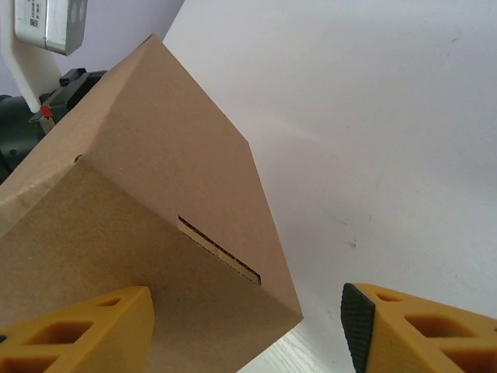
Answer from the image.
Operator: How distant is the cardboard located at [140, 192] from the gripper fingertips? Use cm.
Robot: It's 4.7 cm.
